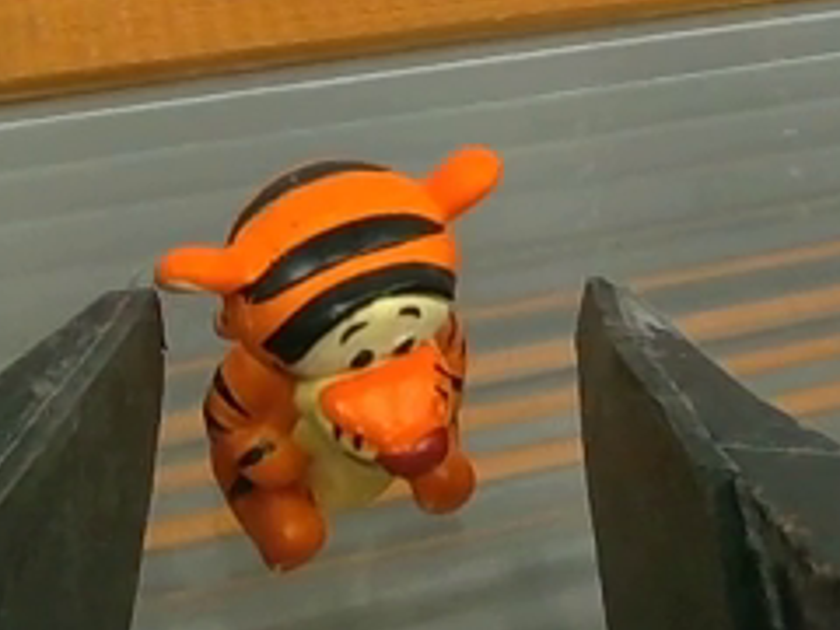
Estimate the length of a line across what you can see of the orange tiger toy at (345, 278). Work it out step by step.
True size ~ 3.1 cm
Opposite edges: (313, 166), (404, 482)
Size in pixels = sqrt((404 - 313)**2 + (482 - 166)**2) = 329 px
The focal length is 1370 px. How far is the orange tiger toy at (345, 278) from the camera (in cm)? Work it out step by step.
Depth = focal length * true size / size in pixels = 1370 * 3.1 / 329 = 12.9 cm
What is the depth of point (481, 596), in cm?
15.3
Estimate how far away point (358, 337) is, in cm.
12.6
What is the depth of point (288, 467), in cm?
14.3
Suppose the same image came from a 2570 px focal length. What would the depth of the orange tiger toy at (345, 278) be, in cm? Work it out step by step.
Depth = focal length * true size / size in pixels = 2570 * 3.1 / 329 = 24.2 cm
